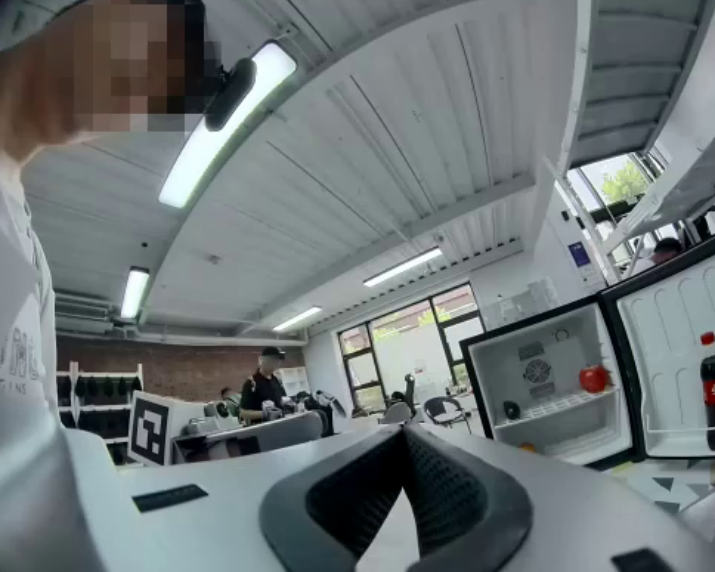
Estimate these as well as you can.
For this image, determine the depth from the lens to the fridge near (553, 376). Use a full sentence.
Seen from the camera, the fridge near (553, 376) lies at a depth of 0.519 m.

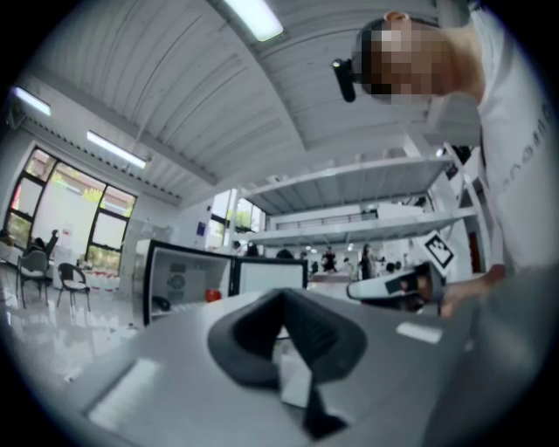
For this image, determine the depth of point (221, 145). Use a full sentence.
Seen from the camera, point (221, 145) lies at a depth of 1.797 m.

